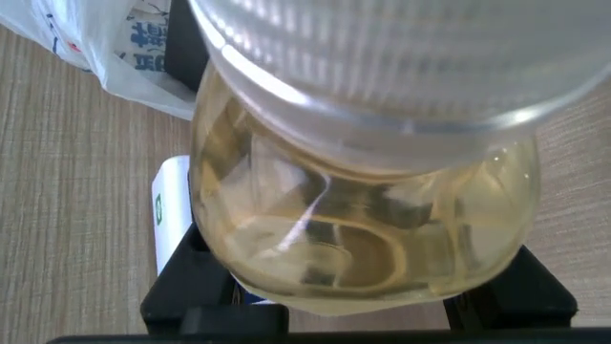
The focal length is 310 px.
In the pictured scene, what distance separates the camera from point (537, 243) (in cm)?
31.9

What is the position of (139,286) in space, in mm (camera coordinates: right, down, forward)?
(-107, 75, 202)

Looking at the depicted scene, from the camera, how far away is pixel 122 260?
20.2 centimetres

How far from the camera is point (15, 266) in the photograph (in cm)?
17.7

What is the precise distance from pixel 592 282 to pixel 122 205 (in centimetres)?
40.0

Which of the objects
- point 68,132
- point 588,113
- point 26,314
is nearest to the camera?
point 26,314

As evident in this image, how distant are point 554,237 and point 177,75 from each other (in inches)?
15.14

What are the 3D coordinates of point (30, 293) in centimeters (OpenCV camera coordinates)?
(-15.5, 7.0, 17.5)

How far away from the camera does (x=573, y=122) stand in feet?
0.962

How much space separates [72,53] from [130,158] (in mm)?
75

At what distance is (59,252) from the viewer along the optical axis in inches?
7.41

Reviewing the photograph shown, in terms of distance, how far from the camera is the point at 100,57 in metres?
0.180

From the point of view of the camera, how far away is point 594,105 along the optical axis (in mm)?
282

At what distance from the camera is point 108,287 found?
7.62 inches

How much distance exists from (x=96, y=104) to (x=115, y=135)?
1.09 inches

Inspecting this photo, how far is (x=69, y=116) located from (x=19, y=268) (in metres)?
0.103

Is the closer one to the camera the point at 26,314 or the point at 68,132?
the point at 26,314

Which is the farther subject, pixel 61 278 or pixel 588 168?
pixel 588 168

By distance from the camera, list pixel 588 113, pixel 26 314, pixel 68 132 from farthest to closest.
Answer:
pixel 588 113 > pixel 68 132 > pixel 26 314

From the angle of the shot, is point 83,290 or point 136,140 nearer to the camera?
point 83,290

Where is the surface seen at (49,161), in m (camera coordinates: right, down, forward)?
(-0.168, -0.006, 0.203)

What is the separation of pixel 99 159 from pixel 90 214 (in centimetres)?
4.0

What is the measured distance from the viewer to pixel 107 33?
0.185 metres
